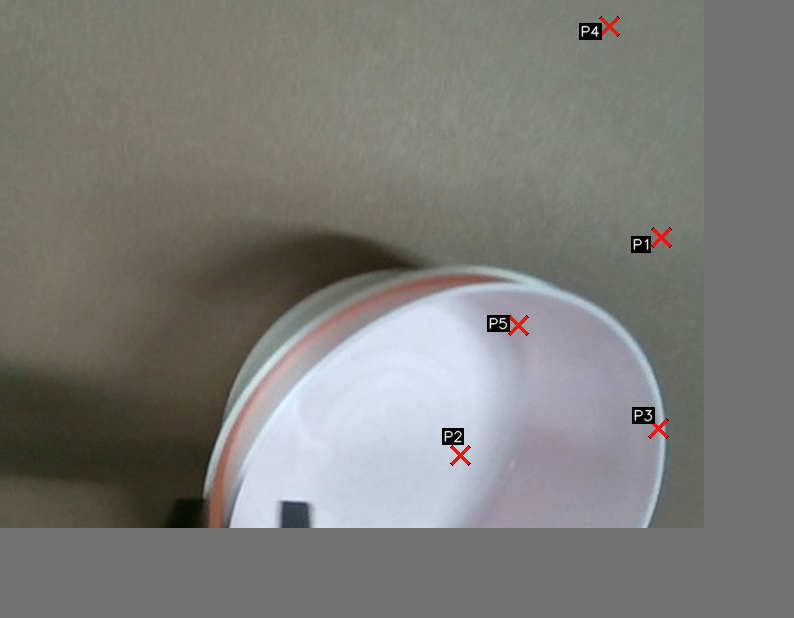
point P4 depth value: 20.5 centimetres
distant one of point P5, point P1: point P1
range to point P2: 20.2 centimetres
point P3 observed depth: 18.7 centimetres
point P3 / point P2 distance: 5.2 centimetres
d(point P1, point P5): 6.7 centimetres
